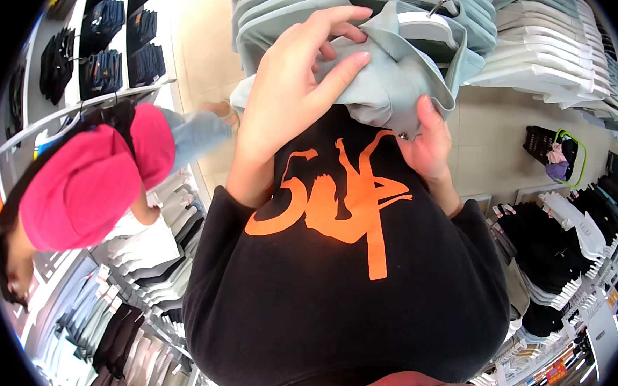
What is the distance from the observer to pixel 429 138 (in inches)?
6.00

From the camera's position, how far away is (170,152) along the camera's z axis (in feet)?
1.933

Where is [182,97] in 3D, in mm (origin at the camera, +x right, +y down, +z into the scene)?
(-961, -718, 1312)

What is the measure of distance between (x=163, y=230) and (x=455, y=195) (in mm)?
1264

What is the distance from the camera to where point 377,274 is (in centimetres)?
17.7

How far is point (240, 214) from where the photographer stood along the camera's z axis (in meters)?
0.271

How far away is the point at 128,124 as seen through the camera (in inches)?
18.22

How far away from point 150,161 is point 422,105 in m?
0.674

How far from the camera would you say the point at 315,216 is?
0.218 metres

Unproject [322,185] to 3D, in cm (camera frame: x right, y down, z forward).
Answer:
(1.6, -0.9, 25.0)

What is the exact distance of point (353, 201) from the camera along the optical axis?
0.243 metres

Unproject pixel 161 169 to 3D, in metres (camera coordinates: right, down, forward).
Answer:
(-0.466, -0.078, 0.568)

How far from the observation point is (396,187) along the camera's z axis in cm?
22.2

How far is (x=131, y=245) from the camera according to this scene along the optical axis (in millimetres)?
893

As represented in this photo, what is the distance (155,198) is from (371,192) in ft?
3.823
